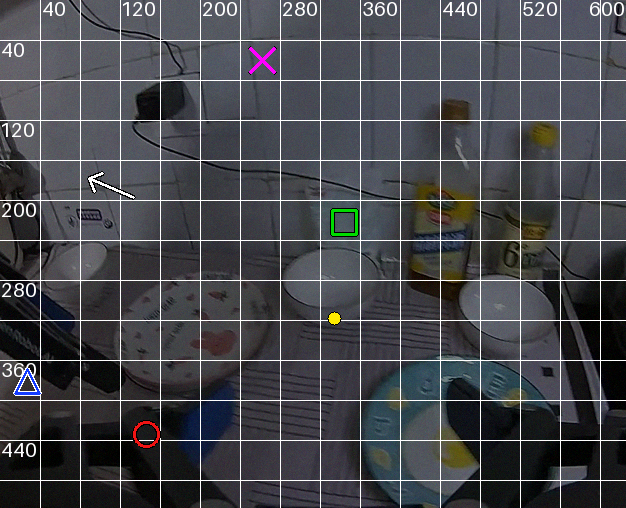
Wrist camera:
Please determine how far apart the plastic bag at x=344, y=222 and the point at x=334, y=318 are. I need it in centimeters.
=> 13.7
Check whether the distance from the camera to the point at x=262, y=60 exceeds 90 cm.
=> Nope
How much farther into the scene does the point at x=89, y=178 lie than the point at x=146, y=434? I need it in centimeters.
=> 58.7
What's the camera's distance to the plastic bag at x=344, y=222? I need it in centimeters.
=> 56.8
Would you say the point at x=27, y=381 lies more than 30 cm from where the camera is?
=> Yep
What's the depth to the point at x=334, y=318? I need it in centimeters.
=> 49.5
